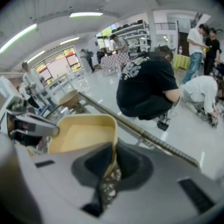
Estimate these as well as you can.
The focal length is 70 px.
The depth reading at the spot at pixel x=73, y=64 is fourteen feet.
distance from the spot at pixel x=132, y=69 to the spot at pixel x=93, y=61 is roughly twenty feet
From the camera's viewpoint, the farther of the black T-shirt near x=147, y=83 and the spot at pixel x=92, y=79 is the spot at pixel x=92, y=79.
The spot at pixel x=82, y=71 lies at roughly fifteen feet from the camera.
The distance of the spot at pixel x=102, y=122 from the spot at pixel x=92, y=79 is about ten feet.
